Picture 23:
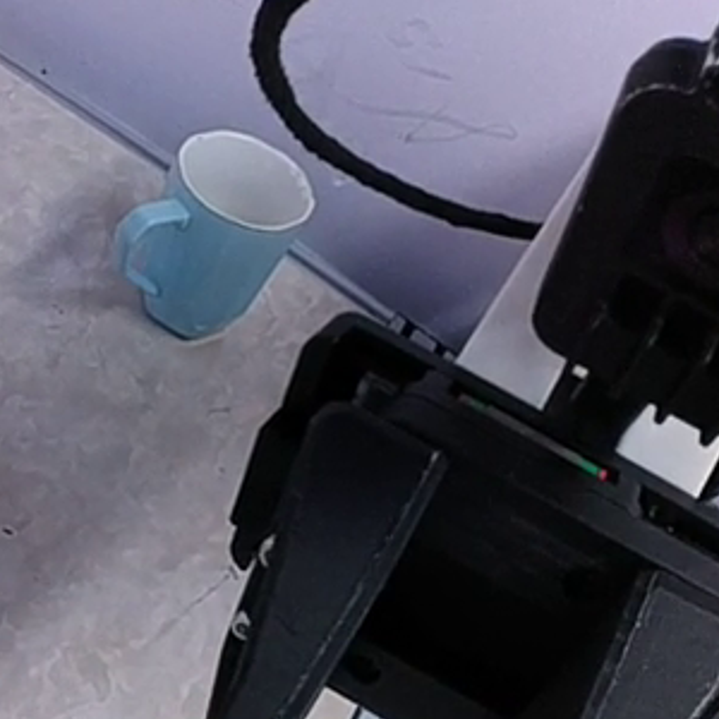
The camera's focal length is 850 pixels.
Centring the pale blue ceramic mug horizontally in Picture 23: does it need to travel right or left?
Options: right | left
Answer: right
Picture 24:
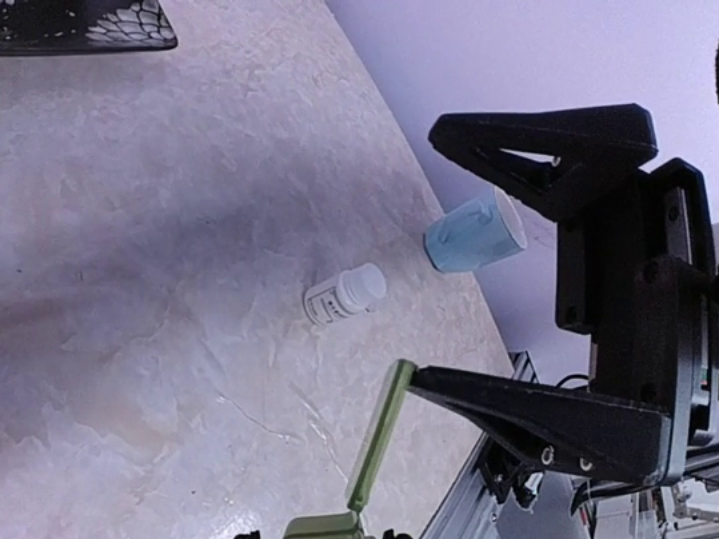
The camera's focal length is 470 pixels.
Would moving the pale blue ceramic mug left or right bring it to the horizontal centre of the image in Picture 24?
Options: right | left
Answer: left
